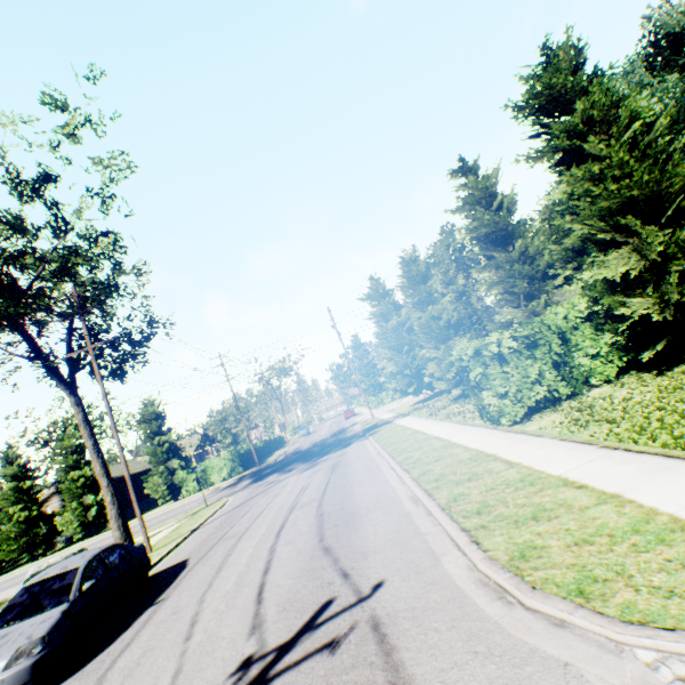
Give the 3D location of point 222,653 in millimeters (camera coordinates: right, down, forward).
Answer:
(-1725, 4454, 5309)

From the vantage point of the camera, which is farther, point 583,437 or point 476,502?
point 583,437

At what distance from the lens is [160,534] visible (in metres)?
18.4

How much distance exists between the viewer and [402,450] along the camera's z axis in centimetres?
1402

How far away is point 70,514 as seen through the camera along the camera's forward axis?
113 ft

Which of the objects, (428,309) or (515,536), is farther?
(428,309)

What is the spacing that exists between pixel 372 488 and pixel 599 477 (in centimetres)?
649

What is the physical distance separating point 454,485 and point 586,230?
7994 mm

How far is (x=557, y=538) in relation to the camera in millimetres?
4518

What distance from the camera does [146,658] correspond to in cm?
614

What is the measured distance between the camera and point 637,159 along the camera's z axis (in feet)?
29.5

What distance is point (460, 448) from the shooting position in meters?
10.7

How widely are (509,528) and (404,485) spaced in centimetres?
477

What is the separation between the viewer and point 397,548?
6.31 metres

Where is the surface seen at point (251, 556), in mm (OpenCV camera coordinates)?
(-2254, 5315, 9164)

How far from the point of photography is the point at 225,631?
5.90 meters

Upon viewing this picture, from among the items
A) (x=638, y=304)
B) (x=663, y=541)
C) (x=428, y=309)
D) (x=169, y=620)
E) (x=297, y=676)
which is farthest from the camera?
(x=428, y=309)

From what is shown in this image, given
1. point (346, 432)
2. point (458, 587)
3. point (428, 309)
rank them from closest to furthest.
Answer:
point (458, 587)
point (428, 309)
point (346, 432)

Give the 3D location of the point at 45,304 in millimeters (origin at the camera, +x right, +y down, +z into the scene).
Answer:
(-19945, -2560, 24394)

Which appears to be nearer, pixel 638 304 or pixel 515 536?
pixel 515 536

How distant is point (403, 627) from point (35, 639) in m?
6.95

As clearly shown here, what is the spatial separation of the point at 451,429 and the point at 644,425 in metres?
7.46

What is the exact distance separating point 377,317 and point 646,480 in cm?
2824
